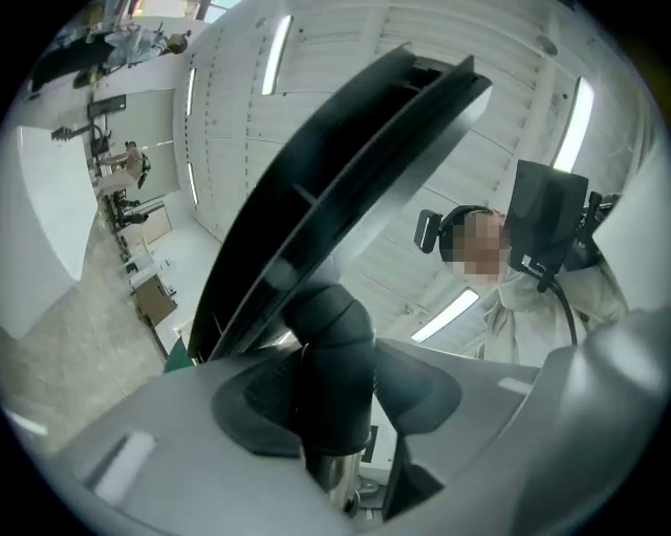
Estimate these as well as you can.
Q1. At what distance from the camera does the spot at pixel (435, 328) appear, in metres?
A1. 1.76

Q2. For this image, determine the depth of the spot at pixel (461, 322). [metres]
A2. 1.81

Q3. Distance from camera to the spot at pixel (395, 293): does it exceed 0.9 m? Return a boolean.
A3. True

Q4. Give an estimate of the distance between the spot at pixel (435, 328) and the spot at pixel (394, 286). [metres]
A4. 0.79

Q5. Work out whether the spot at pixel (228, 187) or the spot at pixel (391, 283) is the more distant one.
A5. spot at pixel (228, 187)

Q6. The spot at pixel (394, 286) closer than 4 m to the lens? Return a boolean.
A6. True

